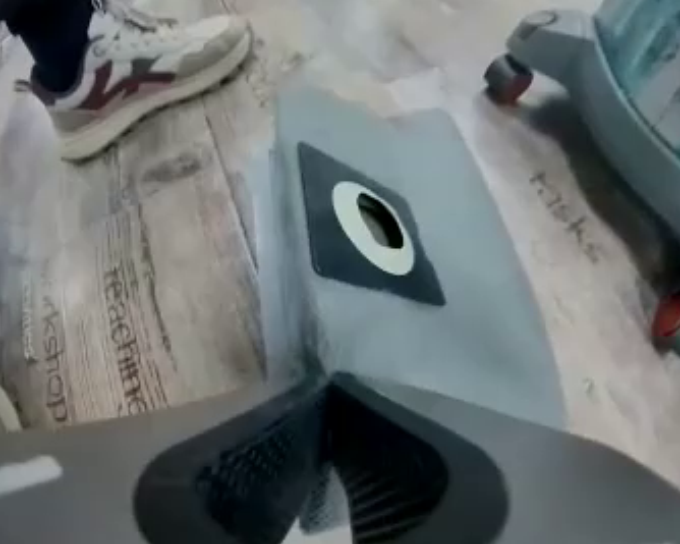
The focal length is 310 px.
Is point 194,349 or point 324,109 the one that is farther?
point 324,109

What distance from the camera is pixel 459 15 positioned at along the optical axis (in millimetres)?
351

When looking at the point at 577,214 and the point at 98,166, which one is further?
the point at 98,166

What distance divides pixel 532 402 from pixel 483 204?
0.165 m

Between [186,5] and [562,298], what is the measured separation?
0.730m

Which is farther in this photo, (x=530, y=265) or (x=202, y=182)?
(x=202, y=182)

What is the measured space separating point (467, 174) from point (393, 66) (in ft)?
0.565

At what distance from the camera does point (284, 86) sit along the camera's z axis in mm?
312

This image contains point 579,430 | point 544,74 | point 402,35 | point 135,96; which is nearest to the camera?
point 579,430

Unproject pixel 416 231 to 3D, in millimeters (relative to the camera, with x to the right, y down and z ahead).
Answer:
(59, -31, 231)

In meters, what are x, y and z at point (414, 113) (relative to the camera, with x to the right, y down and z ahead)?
(0.080, -0.165, 0.291)

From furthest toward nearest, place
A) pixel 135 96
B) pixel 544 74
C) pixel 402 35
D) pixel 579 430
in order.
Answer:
1. pixel 402 35
2. pixel 135 96
3. pixel 544 74
4. pixel 579 430

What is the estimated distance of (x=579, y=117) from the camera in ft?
0.929

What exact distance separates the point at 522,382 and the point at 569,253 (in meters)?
0.133

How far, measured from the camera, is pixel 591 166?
262mm

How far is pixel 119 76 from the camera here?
241 millimetres

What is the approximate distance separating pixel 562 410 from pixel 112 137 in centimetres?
52.4

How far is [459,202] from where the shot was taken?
0.842 ft

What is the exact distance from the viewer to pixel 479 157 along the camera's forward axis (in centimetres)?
27.2

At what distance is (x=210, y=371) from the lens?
0.230 metres

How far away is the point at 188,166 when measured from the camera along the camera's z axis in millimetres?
285

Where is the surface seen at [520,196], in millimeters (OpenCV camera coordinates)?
(168, -66, 257)

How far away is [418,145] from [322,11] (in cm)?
30.3
